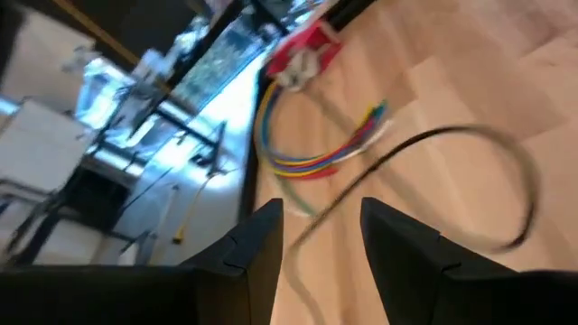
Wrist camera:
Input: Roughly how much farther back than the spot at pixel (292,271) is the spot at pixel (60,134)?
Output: 10.4 ft.
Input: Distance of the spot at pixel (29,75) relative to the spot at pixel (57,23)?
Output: 2.5 ft.
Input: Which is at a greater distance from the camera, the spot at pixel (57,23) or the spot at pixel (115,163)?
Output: The spot at pixel (115,163).
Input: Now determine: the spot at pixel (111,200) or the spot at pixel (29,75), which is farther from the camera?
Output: The spot at pixel (111,200).
